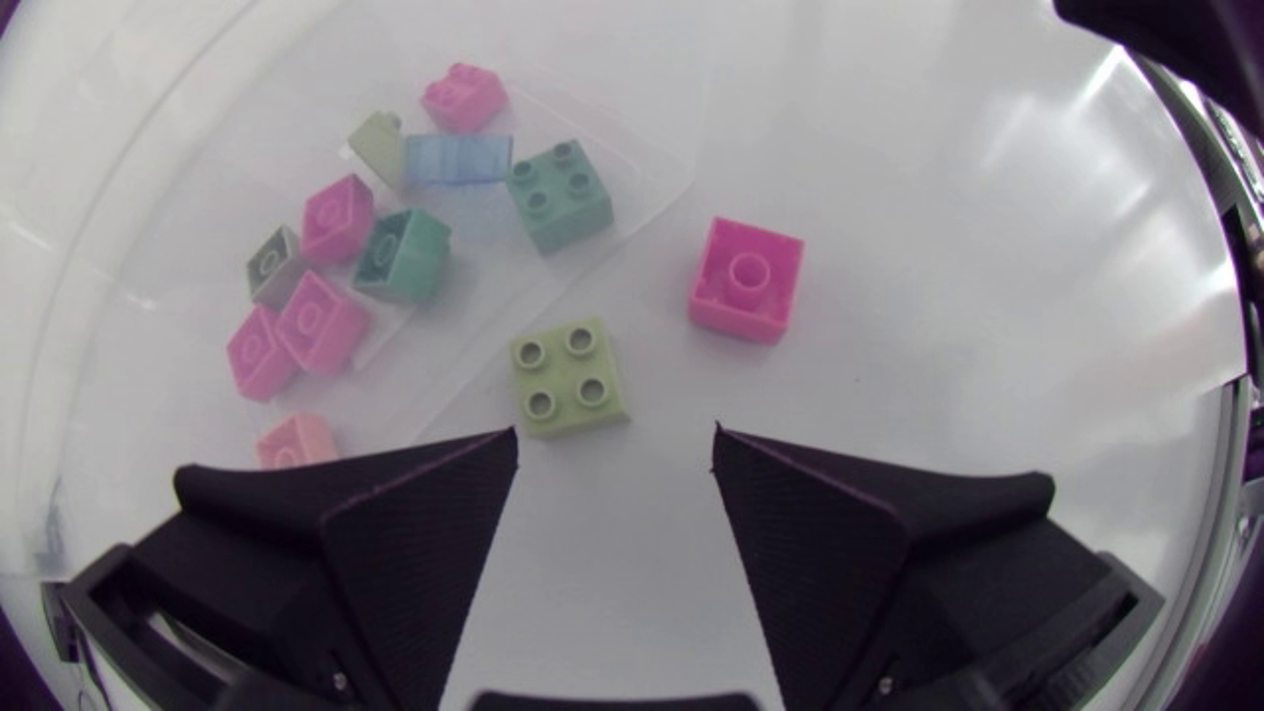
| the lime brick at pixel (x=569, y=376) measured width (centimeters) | 3.1 |
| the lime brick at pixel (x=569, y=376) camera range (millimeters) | 134 |
